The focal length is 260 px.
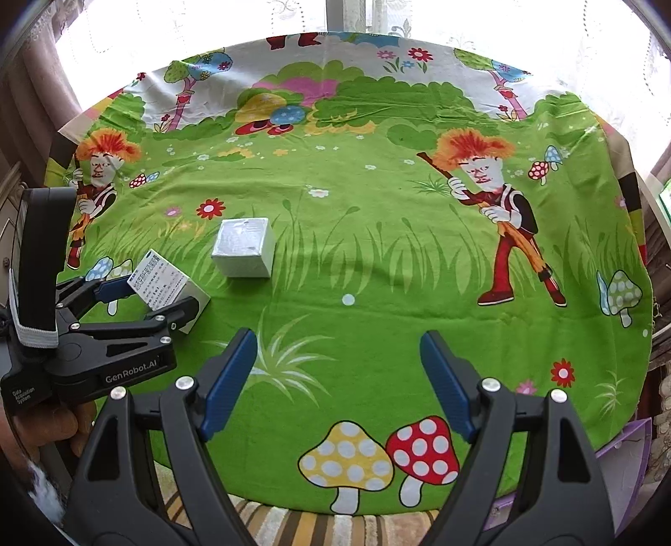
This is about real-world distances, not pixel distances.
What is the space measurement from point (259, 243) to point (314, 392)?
0.390ft

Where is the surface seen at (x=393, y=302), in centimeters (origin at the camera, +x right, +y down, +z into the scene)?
(4.3, 3.3, 20.2)

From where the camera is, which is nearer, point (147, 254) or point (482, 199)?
point (147, 254)

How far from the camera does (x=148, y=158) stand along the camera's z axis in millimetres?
329

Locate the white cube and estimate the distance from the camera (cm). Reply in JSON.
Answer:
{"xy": [245, 248], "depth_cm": 19.2}

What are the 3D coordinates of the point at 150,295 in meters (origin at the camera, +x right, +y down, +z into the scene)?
(-0.151, 0.027, 0.165)

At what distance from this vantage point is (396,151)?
30.8cm

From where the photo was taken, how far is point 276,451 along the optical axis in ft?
0.47

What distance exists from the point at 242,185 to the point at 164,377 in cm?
22.2

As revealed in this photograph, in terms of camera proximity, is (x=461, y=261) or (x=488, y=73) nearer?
(x=461, y=261)

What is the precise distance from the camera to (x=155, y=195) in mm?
291

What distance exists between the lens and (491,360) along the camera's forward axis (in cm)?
17.0

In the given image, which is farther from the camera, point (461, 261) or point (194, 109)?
point (194, 109)

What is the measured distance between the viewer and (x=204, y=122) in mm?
358

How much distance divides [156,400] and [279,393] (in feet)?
0.39

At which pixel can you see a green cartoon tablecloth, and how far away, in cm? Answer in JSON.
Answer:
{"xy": [377, 261], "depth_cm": 22.1}

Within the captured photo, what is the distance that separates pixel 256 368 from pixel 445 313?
0.15m

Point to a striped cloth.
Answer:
[293, 524]

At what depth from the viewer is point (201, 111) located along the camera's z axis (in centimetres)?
36.1

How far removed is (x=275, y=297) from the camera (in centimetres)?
20.6
